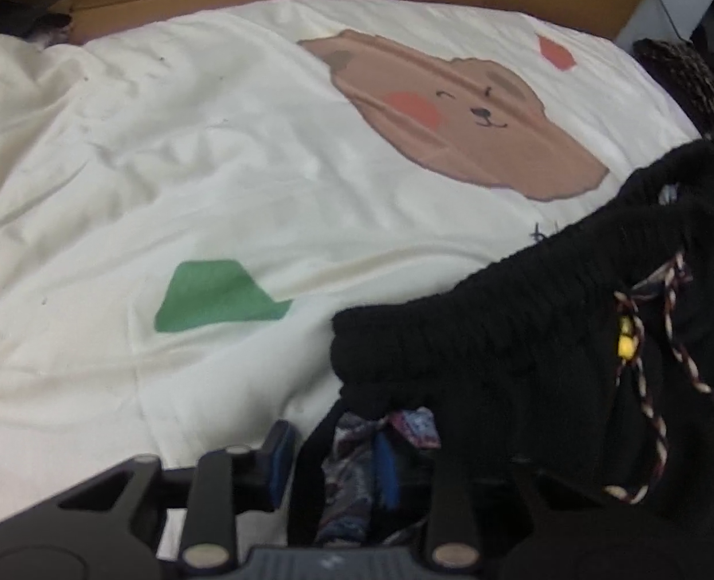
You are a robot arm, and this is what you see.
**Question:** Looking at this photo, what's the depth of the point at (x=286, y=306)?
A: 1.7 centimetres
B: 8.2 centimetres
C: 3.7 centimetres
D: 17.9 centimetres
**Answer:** D

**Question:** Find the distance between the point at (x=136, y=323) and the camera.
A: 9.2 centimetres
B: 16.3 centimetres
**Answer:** B

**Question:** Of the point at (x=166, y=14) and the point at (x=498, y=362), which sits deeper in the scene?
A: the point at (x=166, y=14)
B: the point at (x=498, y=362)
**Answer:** A

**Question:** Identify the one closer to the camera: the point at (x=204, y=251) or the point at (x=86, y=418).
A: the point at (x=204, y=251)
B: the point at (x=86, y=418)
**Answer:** B

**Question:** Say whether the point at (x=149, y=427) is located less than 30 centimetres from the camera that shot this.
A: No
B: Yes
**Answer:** B

